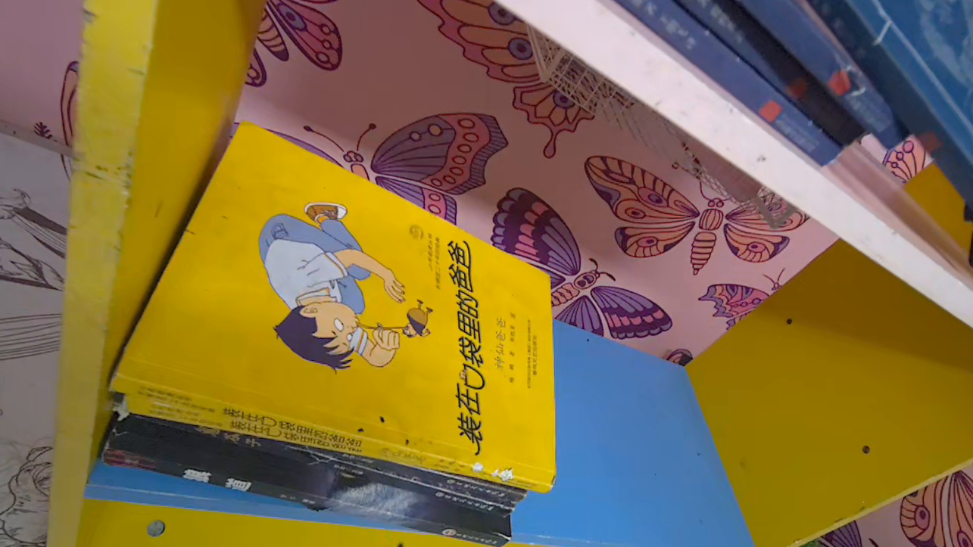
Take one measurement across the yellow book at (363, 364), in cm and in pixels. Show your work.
Real span ≈ 14.6 cm
Edges: (323, 447), (437, 217)
Span in the image = √((437 − 323)² + (447 − 217)²) = 257 px
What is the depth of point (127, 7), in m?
0.104
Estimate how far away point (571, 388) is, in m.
0.452
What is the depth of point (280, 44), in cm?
47.1
